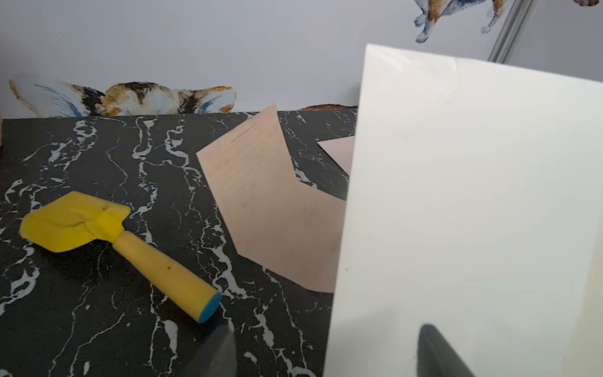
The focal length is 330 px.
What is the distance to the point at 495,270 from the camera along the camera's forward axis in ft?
0.335

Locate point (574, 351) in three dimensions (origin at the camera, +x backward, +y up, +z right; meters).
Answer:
(-0.105, -0.050, 0.091)

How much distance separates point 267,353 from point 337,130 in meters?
0.375

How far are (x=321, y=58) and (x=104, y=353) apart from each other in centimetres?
49.8

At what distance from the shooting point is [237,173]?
33.3 cm

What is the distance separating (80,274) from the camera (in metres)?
0.297

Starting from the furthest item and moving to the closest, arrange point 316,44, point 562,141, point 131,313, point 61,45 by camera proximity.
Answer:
point 316,44 → point 61,45 → point 131,313 → point 562,141

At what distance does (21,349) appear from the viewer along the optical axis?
250mm

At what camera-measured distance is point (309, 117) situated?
1.906 feet

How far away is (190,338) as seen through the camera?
0.270 metres

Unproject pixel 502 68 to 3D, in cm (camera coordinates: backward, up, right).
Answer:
(-9.7, 3.6, 6.5)

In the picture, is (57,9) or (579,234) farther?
(57,9)

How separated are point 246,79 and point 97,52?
0.683 ft

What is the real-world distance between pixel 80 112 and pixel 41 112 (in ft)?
0.142

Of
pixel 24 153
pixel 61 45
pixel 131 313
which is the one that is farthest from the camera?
pixel 61 45

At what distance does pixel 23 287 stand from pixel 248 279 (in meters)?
0.172

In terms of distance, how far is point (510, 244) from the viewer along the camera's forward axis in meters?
0.102

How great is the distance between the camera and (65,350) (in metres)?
0.253

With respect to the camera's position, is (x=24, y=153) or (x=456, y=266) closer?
(x=456, y=266)

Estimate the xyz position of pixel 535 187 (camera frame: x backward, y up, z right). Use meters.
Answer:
(-0.100, 0.000, 0.077)

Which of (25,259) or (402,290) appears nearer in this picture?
(402,290)

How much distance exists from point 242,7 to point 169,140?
8.43 inches

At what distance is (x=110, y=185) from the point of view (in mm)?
379
